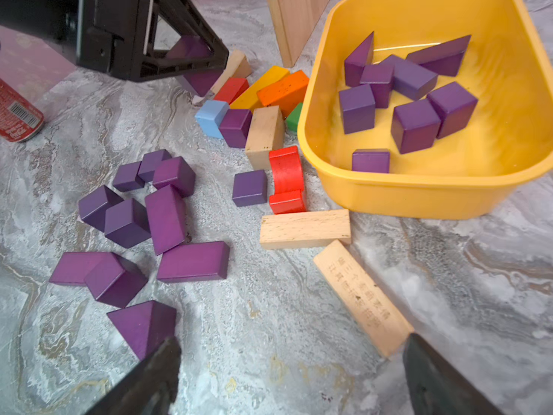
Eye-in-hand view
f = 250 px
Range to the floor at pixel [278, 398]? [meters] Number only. 0.168
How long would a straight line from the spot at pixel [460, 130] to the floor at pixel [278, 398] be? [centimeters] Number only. 25.5
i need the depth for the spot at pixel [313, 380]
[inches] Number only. 6.6
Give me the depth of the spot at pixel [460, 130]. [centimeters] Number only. 22.6
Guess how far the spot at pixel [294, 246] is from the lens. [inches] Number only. 8.4
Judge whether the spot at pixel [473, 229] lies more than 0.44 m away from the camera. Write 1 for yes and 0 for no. 0
